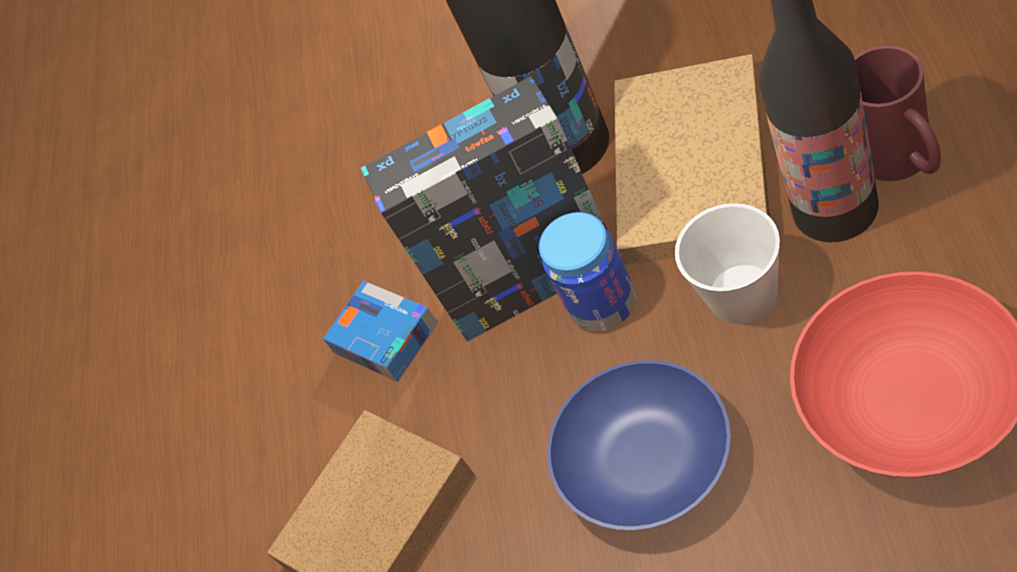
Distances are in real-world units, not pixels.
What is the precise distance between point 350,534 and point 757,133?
20.28 inches

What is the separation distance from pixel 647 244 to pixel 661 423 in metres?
0.172

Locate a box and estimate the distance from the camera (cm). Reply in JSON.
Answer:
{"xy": [483, 204], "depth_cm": 114.5}

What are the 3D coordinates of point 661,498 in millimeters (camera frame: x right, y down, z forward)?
(125, 174, 1120)

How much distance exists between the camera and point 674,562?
109.2 cm

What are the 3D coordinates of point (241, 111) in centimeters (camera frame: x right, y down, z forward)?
(-30.2, -19.7, 154.4)

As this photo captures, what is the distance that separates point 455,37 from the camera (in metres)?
1.499

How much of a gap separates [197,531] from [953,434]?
66.7cm

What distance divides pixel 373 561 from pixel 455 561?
0.230ft

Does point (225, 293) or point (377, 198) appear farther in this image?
point (225, 293)

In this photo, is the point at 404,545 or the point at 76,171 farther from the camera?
the point at 76,171

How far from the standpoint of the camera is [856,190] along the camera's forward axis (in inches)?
45.39

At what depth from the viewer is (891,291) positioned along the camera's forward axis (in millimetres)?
1125

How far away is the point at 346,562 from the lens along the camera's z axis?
1143 mm

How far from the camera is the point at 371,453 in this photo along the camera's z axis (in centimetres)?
119.4

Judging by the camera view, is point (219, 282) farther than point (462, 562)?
Yes

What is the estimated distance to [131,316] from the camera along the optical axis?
142.6 centimetres

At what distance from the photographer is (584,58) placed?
142.1cm
